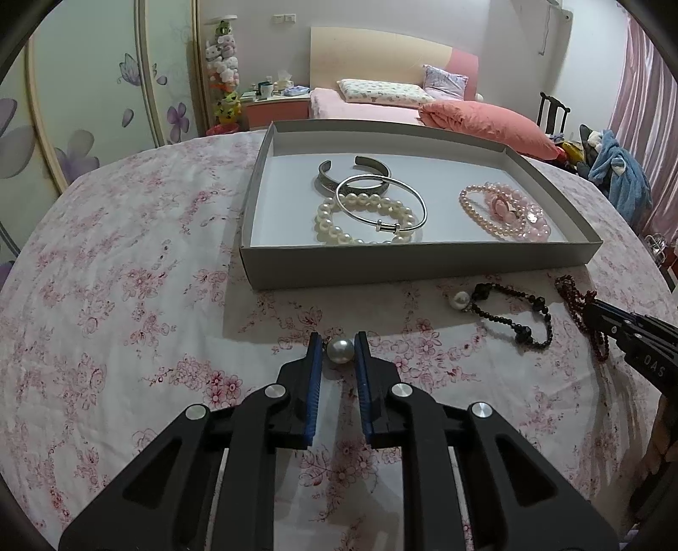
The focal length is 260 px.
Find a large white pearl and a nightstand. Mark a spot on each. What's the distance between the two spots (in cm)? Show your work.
Large white pearl: at (340, 349), depth ≈ 12.0 cm
Nightstand: at (259, 113), depth ≈ 154.2 cm
Offset in the image plane ≈ 130.6 cm
Depth offset = 154.2 − 12.0 = 142.2 cm
Distance = √(offset in the image plane² + depth offset²) = √(130.6² + 142.2²) = 193.1 cm
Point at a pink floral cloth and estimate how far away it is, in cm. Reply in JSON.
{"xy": [132, 316], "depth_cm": 12.8}
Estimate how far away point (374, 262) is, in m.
0.14
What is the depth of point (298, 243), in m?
0.17
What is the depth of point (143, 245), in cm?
16.8
